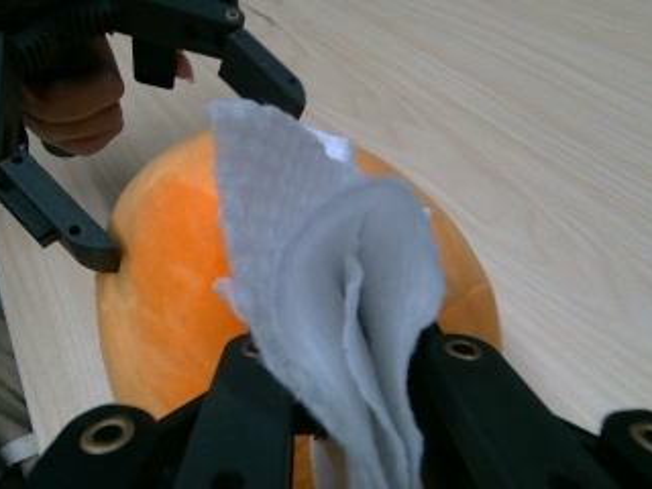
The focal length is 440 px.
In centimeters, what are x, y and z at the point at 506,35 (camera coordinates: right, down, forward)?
(13.0, -15.1, 33.0)

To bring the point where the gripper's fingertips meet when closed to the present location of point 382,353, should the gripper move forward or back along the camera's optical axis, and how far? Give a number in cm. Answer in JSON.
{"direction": "back", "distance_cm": 4.0}

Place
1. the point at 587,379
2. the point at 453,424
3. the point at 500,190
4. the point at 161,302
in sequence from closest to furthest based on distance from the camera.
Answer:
the point at 453,424, the point at 161,302, the point at 587,379, the point at 500,190

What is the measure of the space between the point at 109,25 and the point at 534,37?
0.950 feet

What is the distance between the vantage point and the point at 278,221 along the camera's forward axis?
79 millimetres

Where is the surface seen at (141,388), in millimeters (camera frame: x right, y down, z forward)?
(-47, 36, 109)

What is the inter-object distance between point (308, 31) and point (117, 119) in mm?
211

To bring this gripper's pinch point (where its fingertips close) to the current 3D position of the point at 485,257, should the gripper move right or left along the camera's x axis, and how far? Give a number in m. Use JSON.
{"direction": "right", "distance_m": 0.076}

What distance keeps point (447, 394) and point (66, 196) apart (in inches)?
4.49

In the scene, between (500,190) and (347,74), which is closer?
(500,190)

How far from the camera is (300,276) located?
2.90 inches

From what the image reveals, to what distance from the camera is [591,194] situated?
0.773 ft

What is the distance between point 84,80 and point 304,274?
167 mm

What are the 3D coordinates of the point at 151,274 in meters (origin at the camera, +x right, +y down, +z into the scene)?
(-0.052, 0.009, 0.127)

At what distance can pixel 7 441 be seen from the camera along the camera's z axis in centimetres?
25.7

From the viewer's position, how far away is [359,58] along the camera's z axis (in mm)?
331

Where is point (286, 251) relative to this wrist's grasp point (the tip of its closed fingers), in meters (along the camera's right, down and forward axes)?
(-0.007, -0.005, -0.036)

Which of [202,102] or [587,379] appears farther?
[202,102]

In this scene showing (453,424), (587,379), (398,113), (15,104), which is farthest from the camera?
(398,113)

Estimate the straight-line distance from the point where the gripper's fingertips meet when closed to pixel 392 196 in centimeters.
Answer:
3.8

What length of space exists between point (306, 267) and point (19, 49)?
141 millimetres

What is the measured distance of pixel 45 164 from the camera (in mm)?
293

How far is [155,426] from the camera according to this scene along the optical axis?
5.9cm

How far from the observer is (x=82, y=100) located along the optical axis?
0.605 ft

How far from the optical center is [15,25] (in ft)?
0.474

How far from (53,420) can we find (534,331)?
0.211 metres

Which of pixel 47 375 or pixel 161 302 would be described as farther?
pixel 47 375
